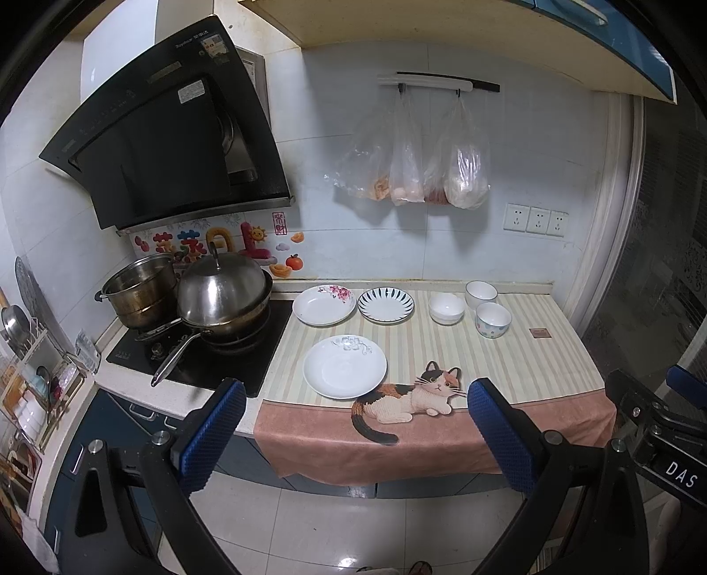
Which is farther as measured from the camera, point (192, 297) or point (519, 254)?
point (519, 254)

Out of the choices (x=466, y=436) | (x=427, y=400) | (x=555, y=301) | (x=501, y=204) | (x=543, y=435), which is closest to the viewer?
(x=543, y=435)

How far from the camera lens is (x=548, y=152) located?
22.60 inches

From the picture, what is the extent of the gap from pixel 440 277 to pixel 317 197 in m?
0.481

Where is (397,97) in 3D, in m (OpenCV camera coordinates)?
(0.111, -0.509, 0.542)

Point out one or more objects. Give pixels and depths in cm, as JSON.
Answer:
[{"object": "striped cloth", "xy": [508, 354], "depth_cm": 65.9}]

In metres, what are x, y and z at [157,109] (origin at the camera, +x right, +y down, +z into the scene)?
(-0.472, -0.457, 0.400)

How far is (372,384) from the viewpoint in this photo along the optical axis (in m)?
0.603

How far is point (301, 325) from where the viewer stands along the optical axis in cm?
80.8

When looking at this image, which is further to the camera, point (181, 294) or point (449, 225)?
point (449, 225)

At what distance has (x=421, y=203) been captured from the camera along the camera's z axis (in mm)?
746

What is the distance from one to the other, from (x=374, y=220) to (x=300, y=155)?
0.298 metres

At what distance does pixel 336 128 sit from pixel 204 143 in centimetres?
35.0

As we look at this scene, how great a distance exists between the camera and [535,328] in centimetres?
72.7

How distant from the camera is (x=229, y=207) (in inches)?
27.93

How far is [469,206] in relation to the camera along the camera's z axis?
0.610 meters

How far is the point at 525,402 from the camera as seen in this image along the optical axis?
0.528 m

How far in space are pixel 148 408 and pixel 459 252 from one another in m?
1.092
